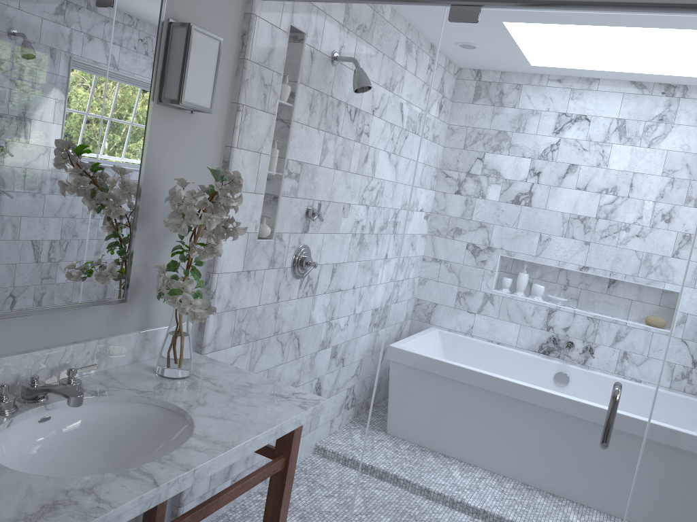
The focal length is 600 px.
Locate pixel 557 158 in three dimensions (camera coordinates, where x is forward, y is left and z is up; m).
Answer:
(6.25, -2.16, 1.06)

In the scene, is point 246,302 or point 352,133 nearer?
point 246,302

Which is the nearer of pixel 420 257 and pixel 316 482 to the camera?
pixel 316 482

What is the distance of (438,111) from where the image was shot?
22.0ft

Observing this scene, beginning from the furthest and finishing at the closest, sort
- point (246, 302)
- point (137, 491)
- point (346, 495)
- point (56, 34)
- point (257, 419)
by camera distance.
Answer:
point (246, 302), point (346, 495), point (257, 419), point (56, 34), point (137, 491)

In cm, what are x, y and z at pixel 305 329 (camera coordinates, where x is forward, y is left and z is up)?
(505, 36, -57)

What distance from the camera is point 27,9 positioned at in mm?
1467

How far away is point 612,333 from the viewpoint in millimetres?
5422

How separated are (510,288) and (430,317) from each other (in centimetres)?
84

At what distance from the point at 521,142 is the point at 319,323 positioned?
10.0 ft

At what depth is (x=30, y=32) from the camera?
1.49m

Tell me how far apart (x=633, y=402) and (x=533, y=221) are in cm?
194

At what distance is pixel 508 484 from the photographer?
4482mm

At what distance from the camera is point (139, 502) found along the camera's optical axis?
1277mm

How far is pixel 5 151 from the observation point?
4.90 feet

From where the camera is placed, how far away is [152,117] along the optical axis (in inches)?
75.7

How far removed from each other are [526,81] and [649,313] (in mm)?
2841

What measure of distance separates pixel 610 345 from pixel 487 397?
1.40 meters

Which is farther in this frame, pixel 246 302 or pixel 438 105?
pixel 438 105

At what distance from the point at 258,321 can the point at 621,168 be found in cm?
390

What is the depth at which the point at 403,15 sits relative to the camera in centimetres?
648

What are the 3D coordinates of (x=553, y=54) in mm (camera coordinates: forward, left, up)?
(6509, -2213, 2228)

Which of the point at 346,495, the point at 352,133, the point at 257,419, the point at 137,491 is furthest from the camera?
the point at 352,133
